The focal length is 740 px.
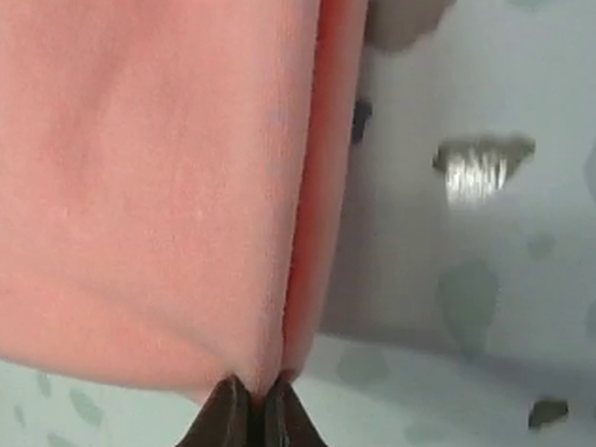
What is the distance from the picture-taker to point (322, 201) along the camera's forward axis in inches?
5.82

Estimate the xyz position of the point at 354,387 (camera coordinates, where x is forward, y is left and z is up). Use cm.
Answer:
(17.5, -1.3, -3.9)

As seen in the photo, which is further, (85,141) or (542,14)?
(85,141)

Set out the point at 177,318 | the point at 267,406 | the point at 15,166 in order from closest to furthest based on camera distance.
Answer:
the point at 267,406
the point at 177,318
the point at 15,166

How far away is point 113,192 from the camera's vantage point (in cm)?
17.2

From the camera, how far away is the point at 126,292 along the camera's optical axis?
174 mm

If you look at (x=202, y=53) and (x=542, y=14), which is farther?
(x=202, y=53)

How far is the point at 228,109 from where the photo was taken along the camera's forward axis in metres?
0.148

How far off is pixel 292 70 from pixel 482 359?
71mm

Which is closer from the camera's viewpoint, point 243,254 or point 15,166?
point 243,254

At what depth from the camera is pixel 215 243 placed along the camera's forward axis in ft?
0.506

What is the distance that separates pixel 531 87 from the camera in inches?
5.32

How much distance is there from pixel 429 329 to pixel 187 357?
0.054 metres

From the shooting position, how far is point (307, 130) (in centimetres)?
14.0

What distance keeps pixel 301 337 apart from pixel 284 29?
2.31 inches

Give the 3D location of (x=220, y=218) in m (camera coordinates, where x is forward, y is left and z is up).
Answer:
(0.152, 0.016, 0.001)

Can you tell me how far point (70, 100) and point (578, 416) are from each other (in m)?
0.132

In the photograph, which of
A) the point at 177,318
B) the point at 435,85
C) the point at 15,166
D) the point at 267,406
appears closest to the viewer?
the point at 267,406

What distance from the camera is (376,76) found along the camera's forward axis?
150mm

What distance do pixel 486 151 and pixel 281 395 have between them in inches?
2.35

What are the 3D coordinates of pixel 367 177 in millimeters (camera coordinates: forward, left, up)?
(157, -14, 9)

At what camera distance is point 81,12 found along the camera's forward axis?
0.554 ft

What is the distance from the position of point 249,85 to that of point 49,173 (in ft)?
0.221
